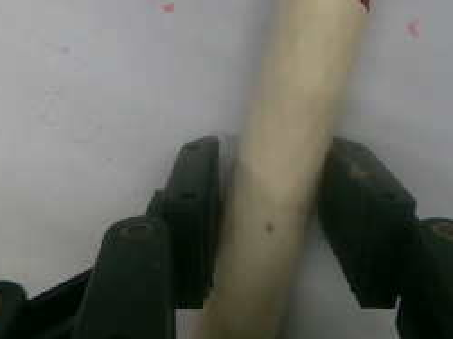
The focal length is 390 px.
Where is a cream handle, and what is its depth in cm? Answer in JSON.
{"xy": [290, 149], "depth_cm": 8.3}
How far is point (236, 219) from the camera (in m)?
0.085
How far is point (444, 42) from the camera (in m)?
0.115
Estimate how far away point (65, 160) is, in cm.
11.0
